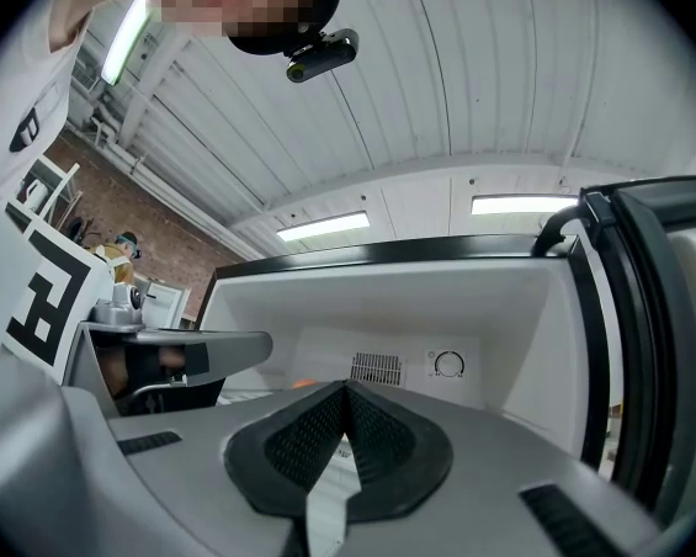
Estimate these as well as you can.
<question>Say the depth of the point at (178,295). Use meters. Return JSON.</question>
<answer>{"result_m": 1.32}</answer>
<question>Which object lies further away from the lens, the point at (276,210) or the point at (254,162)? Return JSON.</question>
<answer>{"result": "point at (276,210)"}</answer>
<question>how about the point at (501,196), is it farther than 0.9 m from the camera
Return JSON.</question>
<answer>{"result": true}</answer>
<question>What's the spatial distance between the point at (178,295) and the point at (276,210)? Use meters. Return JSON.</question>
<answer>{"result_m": 1.44}</answer>
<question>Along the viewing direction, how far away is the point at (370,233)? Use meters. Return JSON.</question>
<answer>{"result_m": 2.67}</answer>
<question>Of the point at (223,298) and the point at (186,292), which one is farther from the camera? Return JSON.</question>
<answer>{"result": "point at (186,292)"}</answer>
